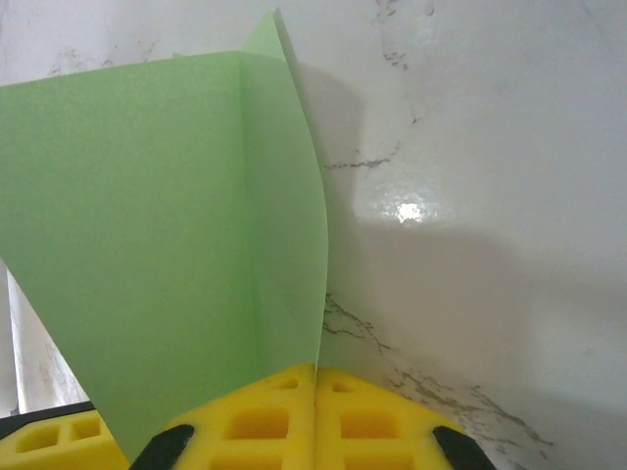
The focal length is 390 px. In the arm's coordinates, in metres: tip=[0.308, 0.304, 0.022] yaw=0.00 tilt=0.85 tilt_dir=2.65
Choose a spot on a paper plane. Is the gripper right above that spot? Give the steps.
Paper plane: at (167, 224)
Where the gripper would land: (341, 375)
Gap right in the image ~ -0.035 m
Gap up in the image ~ 0.039 m
Image right, in the arm's axes = (cos(yaw), sin(yaw)) = (cos(0.00), sin(0.00)) = (1.000, 0.000)
Image up, in the arm's axes = (-sin(yaw), cos(yaw)) = (0.000, 1.000)
Move = gap right * image right + gap up * image up = -0.035 * (1.000, 0.000) + 0.039 * (0.000, 1.000) = (-0.035, 0.039) m
New position = tip + move = (0.308, 0.304) + (-0.035, 0.039) = (0.273, 0.343) m
Distance to move = sqrt((-0.035)**2 + 0.039**2) = 0.052 m
Lined up (within 0.02 m)? 0.052 >= 0.02, so no
